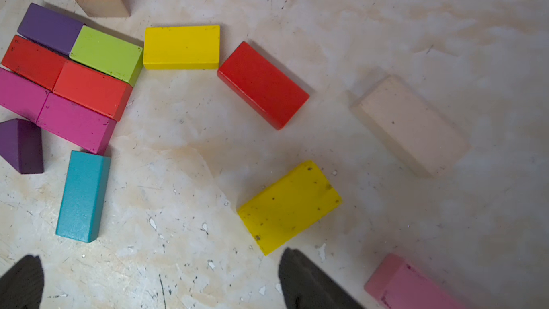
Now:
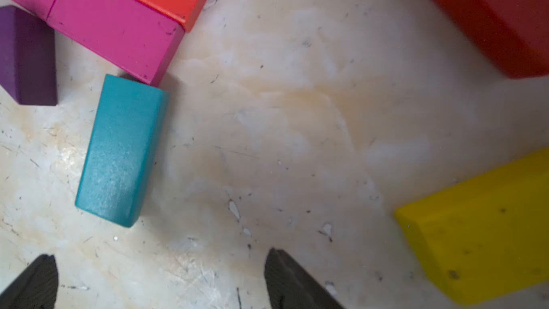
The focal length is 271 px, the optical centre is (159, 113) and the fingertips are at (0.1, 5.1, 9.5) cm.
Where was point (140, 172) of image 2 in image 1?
[94, 206]
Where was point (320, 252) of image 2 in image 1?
[202, 242]
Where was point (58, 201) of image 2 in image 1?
[45, 236]
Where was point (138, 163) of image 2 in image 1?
[92, 201]
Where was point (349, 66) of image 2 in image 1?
[203, 131]
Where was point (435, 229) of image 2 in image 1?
[246, 213]
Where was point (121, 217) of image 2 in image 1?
[85, 236]
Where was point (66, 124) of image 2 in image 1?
[49, 184]
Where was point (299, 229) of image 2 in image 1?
[189, 230]
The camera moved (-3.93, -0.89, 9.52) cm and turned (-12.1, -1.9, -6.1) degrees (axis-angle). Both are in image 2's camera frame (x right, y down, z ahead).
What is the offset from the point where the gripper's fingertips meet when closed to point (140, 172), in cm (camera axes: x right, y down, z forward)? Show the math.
Same point in image 1: (94, 206)
Lens distortion: small
With the camera's turn undone = (94, 206) rotated by (12.1, 1.9, 6.1) degrees = (100, 139)
Shift in x = 100 - 140 = -40 px
Pixels from centre = 100 - 159 = -59 px
Depth = (focal length * move right - pixels from centre * move ahead) / shift = (271 * (-3.93) - (-59) * 9.52) / (-40) = (-1065.03 - (-561.68)) / (-40) = -503.35 / (-40) = 12.6 cm
Right of the camera ≈ -0.9 cm
Down from the camera ≈ 2.6 cm
From the fingertips = (right, down, depth) - fingertips = (-0.9, 2.6, 12.6) - (0.1, 5.1, 9.5) = (-1.0, -2.5, 3.1) cm
Would the fingertips close on that exact spot? no
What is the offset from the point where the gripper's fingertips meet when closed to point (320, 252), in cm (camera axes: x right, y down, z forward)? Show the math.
Same point in image 1: (202, 242)
Lens distortion: small
With the camera's turn undone = (202, 242) rotated by (12.1, 1.9, 6.1) degrees = (198, 182)
Shift in x = 198 - 320 = -122 px
Pixels from centre = 198 - 159 = 39 px
Depth = (focal length * move right - pixels from centre * move ahead) / shift = (271 * (-3.93) - 39 * 9.52) / (-122) = (-1065.03 - 371.28) / (-122) = -1436.31 / (-122) = 11.8 cm
Right of the camera ≈ 7.0 cm
Down from the camera ≈ 5.7 cm
From the fingertips = (right, down, depth) - fingertips = (7.0, 5.7, 11.8) - (0.1, 5.1, 9.5) = (6.9, 0.6, 2.3) cm
Would the fingertips close on that exact spot? no
